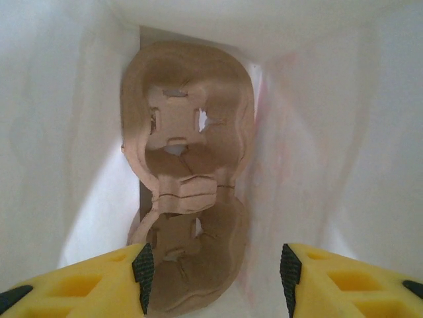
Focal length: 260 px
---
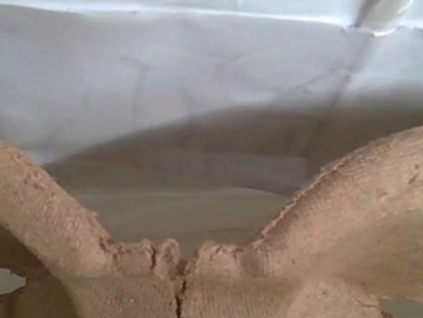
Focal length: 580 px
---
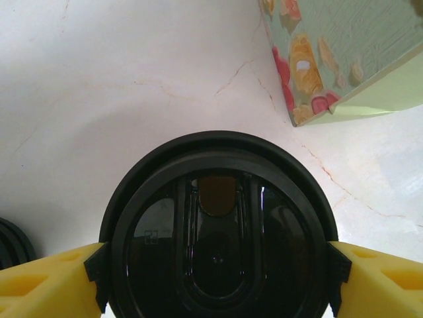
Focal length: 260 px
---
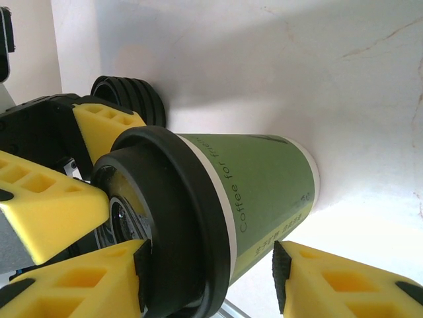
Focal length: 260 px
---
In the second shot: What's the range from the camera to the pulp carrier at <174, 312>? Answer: 6.9 centimetres.
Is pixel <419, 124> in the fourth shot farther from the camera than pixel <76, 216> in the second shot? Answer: Yes.
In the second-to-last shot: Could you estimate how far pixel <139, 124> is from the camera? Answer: 20.9 centimetres.
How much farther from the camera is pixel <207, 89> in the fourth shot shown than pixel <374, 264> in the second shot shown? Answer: 13.9 centimetres.
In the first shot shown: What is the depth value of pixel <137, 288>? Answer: 7.7 centimetres.
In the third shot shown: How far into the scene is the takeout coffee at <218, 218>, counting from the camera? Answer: 8.8 centimetres.
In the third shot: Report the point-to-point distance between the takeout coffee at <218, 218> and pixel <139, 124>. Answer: 14.3 centimetres.
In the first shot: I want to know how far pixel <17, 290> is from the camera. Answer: 6.2 centimetres.
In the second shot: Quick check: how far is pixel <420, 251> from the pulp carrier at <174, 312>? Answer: 4.1 centimetres.
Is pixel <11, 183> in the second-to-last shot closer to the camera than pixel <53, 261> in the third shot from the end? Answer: No.
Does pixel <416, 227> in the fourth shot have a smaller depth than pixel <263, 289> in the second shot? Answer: No.
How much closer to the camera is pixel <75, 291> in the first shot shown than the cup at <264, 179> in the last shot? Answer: 4.8 centimetres.
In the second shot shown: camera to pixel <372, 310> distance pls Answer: 9.8 centimetres.
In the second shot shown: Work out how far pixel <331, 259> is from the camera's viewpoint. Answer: 8.0 centimetres.
